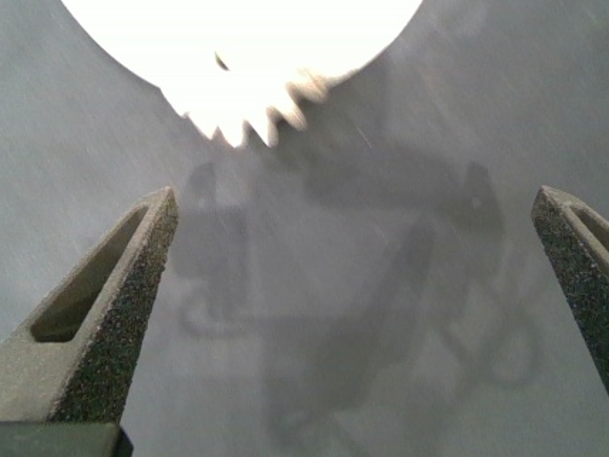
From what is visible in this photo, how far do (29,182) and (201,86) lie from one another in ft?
0.306

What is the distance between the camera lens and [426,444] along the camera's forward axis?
21.4 centimetres

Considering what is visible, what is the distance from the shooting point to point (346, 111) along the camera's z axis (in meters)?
0.170

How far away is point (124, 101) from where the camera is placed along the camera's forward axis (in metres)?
0.173

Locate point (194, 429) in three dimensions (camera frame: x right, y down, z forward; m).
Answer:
(-0.052, 0.094, 0.218)

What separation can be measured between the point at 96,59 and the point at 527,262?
183mm

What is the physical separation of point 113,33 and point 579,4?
16.0 centimetres

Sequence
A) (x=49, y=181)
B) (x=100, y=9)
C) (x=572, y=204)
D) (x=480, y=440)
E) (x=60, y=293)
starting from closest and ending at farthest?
(x=60, y=293), (x=572, y=204), (x=100, y=9), (x=49, y=181), (x=480, y=440)

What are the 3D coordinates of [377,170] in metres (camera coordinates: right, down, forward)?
(0.028, -0.022, 0.176)

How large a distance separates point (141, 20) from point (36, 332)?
11.8cm

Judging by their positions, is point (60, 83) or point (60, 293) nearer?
point (60, 293)

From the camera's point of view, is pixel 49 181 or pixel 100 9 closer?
pixel 100 9

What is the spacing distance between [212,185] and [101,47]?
0.063m

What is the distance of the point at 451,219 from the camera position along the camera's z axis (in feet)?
0.592

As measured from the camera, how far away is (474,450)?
0.702 ft

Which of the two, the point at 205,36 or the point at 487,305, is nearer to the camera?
the point at 205,36

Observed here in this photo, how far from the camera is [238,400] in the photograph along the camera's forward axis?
0.212 m

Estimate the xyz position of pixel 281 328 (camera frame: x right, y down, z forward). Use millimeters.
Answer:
(-10, 43, 199)

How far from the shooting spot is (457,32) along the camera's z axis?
0.522 ft

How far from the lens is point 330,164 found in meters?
0.176

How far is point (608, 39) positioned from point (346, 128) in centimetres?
9.6

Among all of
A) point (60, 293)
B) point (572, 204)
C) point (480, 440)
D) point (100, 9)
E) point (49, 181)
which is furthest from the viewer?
point (480, 440)

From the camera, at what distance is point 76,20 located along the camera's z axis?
0.539 ft
